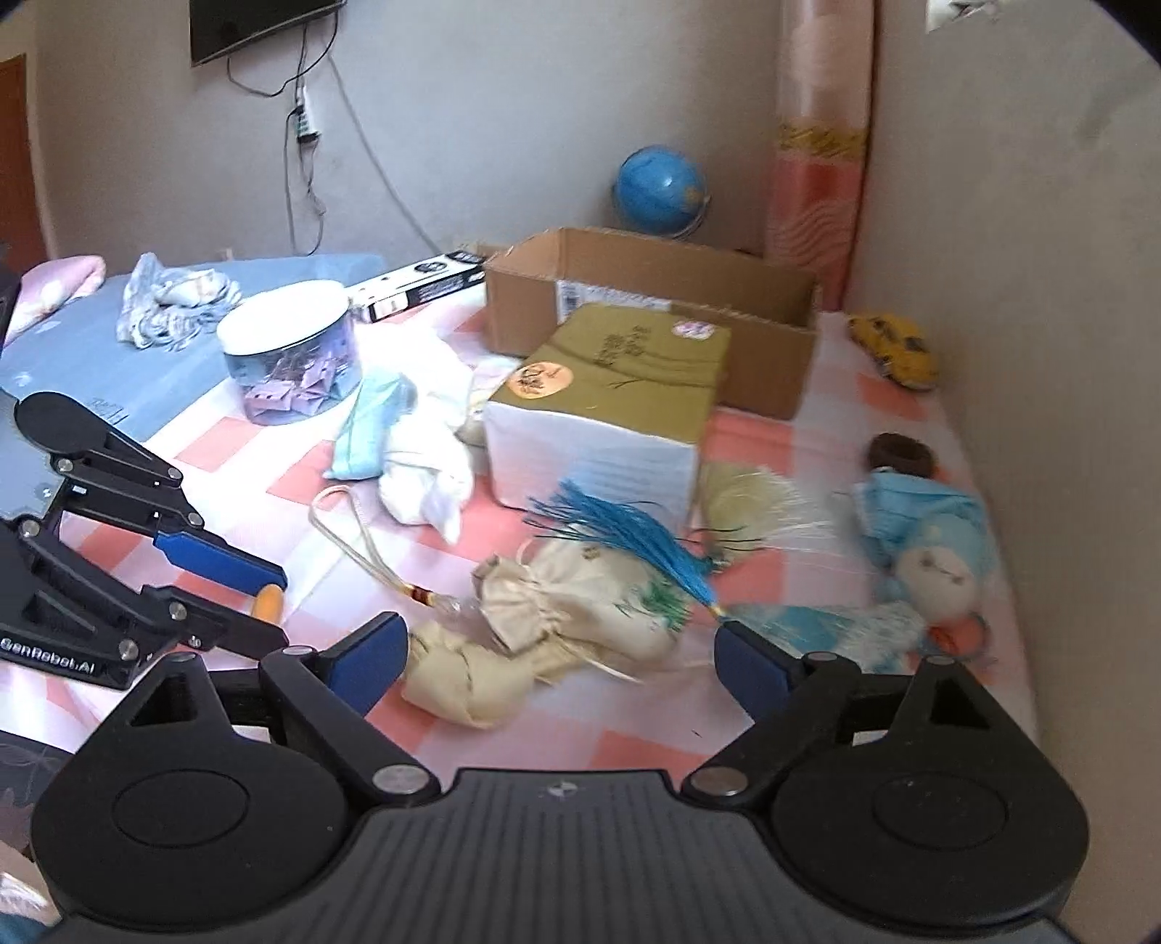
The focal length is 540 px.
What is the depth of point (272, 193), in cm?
142.3
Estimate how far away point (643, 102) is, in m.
1.018
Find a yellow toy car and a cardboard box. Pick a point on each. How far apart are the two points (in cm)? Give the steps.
Yellow toy car: at (892, 339), depth ≈ 37.4 cm
Cardboard box: at (610, 407), depth ≈ 22.4 cm
Offset across the image ≈ 27.0 cm
Depth offset = 37.4 - 22.4 = 15.0 cm
Total distance = √(offset across the image² + depth offset²) = √(27.0² + 15.0²) = 30.9 cm
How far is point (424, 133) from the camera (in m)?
1.204
